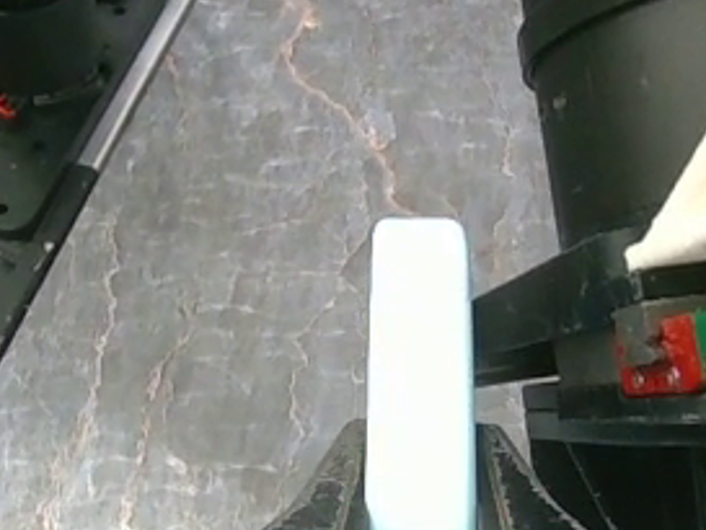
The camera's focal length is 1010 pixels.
Q1. Check: the point at 565,399 nearer than 0.2 metres to camera? Return a boolean.
A1. True

Q2. The point at 208,409 and the point at 104,60: which is further from the camera?
A2. point at 104,60

Q3. The point at 267,143 — depth (meters)? Leave out the unit.
A3. 0.508

Q4. the depth at the point at 301,316 (meters)? Leave out the unit.
A4. 0.447

